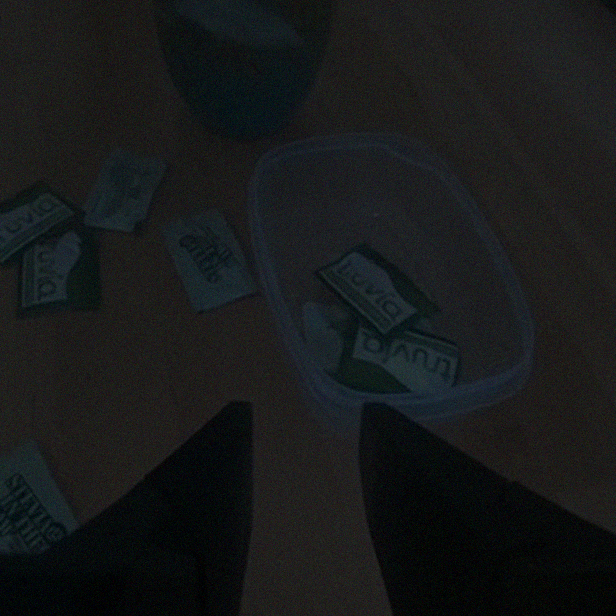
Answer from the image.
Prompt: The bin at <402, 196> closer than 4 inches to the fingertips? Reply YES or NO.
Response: NO.

